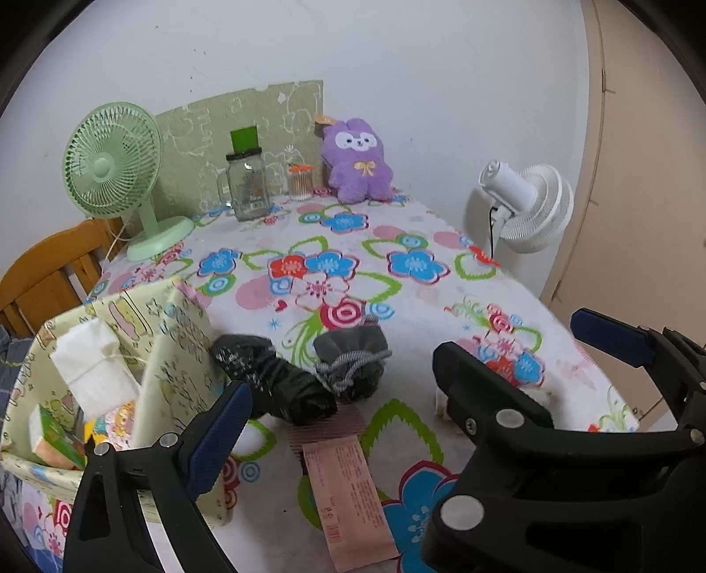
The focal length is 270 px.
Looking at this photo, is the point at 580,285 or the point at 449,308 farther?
the point at 580,285

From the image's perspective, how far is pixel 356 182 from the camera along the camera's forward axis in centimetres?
50.2

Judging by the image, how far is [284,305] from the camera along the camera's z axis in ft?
0.950

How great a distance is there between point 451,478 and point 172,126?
76.3 cm

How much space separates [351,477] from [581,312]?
0.172m

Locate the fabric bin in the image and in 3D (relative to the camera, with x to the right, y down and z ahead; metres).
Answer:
(177, 352), at (-0.105, 0.026, 0.134)

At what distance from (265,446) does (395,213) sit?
437 millimetres

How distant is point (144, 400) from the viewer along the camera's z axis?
0.092 metres

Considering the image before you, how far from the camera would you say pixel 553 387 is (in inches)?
7.61

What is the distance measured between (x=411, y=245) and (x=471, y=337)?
18.5 cm

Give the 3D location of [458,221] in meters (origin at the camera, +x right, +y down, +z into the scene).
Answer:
(0.337, -0.284, 0.815)

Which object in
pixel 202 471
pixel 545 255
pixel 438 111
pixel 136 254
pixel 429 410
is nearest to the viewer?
pixel 202 471

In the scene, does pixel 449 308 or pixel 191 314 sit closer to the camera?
pixel 191 314

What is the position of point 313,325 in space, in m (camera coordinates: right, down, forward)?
(-0.042, 0.017, 0.267)

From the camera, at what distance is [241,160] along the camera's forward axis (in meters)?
0.415

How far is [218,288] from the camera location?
1.051 ft

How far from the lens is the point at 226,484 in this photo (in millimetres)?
146

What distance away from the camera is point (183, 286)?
16.5 cm
